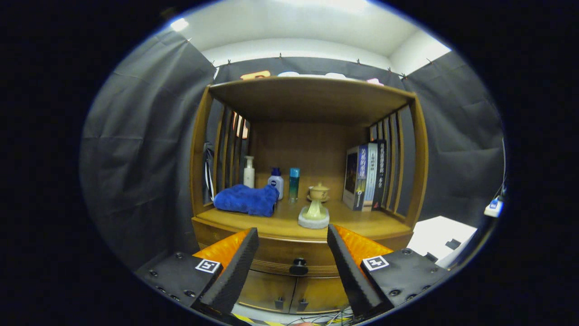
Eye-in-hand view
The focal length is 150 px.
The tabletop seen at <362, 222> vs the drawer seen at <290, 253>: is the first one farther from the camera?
yes

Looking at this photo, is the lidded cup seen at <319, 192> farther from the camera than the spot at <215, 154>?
yes

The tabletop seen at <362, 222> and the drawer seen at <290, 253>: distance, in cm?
22.3 cm

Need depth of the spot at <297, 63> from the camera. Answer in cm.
117.7 cm

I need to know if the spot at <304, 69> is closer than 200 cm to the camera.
yes

